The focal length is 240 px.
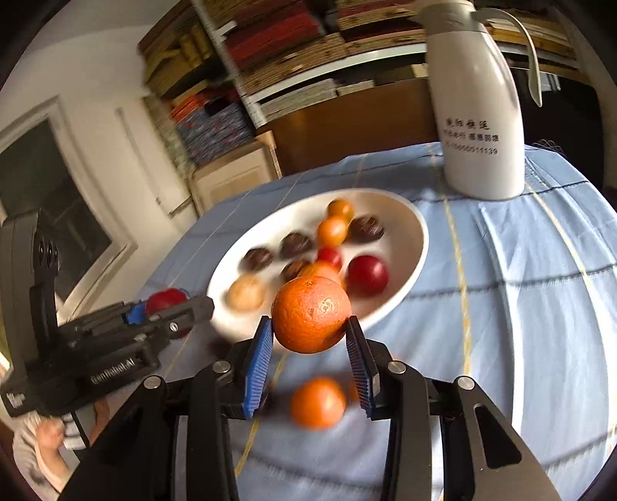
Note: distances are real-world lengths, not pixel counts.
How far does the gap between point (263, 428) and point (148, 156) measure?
1.553 meters

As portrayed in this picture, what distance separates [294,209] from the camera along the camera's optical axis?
0.362 meters

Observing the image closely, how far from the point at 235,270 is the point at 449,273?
0.861ft

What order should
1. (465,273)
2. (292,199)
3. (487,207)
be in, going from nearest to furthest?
(465,273) → (487,207) → (292,199)

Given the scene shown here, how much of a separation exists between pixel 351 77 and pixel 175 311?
3.987 feet

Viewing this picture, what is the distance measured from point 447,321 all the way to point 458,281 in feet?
0.151

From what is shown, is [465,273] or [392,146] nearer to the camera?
[465,273]

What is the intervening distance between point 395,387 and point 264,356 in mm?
56

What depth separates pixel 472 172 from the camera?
9.75 inches

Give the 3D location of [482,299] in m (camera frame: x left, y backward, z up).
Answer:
(-0.151, -0.166, -0.032)

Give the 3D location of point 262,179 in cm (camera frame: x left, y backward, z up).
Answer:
(25.3, -118.3, 43.6)

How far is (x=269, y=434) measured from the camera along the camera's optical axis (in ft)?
0.496

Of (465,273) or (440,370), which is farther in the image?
(465,273)

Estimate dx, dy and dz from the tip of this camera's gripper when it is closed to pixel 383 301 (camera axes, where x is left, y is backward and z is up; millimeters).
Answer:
(-60, -61, 4)

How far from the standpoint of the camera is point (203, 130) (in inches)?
48.18

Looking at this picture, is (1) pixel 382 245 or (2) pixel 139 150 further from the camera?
(2) pixel 139 150

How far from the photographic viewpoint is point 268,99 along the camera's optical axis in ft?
3.335

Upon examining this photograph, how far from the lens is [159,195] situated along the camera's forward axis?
1.208 m

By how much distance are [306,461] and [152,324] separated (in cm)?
14.0

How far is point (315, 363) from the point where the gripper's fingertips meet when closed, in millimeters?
79

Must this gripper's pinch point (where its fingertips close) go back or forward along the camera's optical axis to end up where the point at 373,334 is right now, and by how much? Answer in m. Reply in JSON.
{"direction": "forward", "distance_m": 0.062}

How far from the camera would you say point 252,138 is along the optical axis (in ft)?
3.959

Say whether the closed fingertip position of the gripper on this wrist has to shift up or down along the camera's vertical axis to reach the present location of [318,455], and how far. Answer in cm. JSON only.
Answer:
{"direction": "down", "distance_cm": 10.1}

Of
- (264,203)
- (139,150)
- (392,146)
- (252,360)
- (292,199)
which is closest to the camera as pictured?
(252,360)

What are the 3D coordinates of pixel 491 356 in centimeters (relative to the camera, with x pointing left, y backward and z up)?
(-13.6, -12.9, -7.0)

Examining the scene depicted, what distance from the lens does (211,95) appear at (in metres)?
1.192

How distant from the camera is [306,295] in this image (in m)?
0.113
